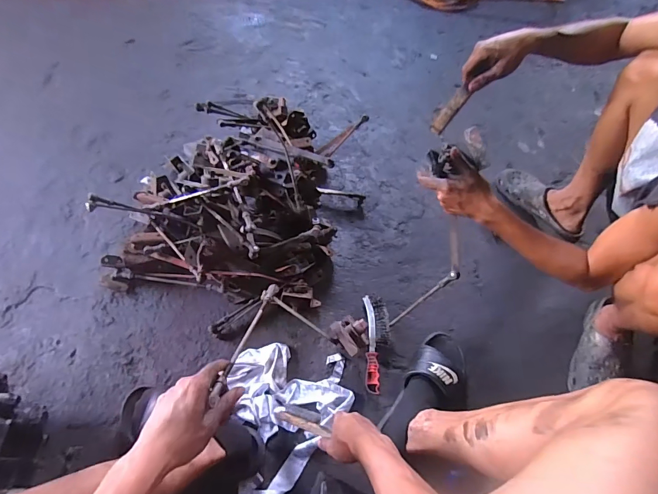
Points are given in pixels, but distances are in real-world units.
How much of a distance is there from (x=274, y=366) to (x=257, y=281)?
0.658 feet

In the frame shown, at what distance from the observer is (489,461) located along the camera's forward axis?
0.502 meters

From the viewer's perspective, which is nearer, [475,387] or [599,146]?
[599,146]

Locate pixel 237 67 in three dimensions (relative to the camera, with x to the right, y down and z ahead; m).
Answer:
(-0.346, -0.678, 1.392)

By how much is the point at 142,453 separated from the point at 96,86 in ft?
4.479

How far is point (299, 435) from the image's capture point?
768 mm

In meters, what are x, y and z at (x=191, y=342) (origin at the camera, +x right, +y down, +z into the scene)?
(-0.313, 0.216, 0.839)

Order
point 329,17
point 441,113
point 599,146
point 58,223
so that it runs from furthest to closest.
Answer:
point 329,17, point 58,223, point 599,146, point 441,113

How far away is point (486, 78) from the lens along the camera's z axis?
729 millimetres

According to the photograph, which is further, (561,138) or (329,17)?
(329,17)

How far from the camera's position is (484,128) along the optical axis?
1.245 m

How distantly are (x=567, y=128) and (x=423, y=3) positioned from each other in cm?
89.6

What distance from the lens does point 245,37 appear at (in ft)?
4.898

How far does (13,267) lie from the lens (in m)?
0.903

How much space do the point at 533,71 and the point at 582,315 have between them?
0.993 m

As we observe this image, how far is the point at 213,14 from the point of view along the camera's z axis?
155.7 cm

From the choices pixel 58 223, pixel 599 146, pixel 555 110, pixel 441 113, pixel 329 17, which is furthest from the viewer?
pixel 329 17

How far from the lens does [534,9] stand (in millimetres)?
1635

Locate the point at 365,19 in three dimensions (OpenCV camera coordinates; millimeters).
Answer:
(159, -987, 1600)

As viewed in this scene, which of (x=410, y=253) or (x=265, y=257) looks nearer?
(x=265, y=257)

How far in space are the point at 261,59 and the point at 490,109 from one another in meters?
0.869

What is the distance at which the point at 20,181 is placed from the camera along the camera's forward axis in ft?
3.289

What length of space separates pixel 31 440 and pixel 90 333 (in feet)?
1.022
